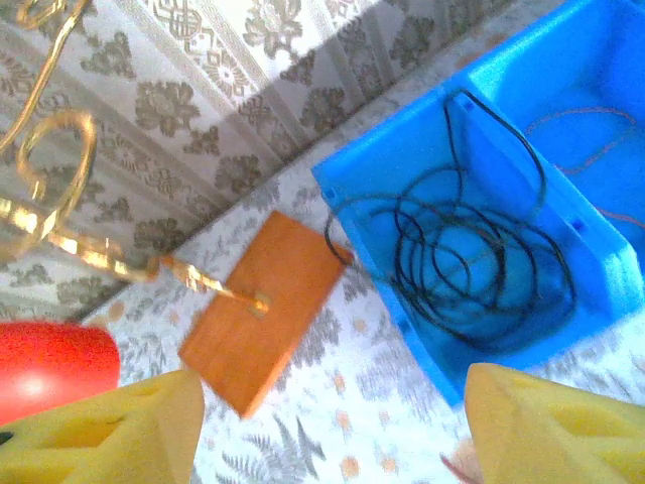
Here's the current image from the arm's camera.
Prompt: Tell me which way, left or right, the TCP should go for the red vase at column 45, row 365.
[A] right
[B] left
Response: B

Prompt: Tell me whether the jaws would still fall short of the red vase at column 45, row 365 once pushed 19cm along their axis.
[A] No
[B] Yes
Response: A

